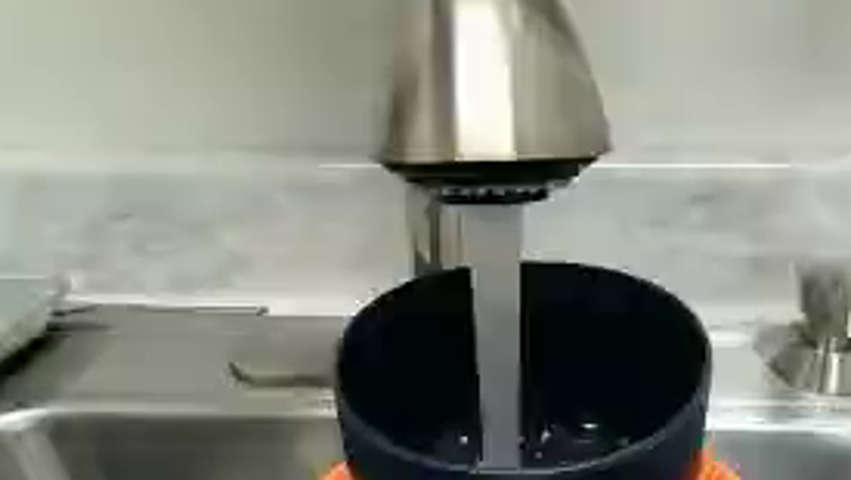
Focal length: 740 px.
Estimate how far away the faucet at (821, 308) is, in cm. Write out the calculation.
Physical size ≈ 6.6 cm
Edge pixels: (814, 390), (826, 261)
Apparent size = √((826 - 814)² + (390 - 261)²) = 130 px
Distance from the camera = focal length × physical size / apparent size = 740 × 6.6 / 130 = 37.6 cm
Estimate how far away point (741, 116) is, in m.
0.445
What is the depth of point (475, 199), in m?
0.150
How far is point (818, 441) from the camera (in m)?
0.362
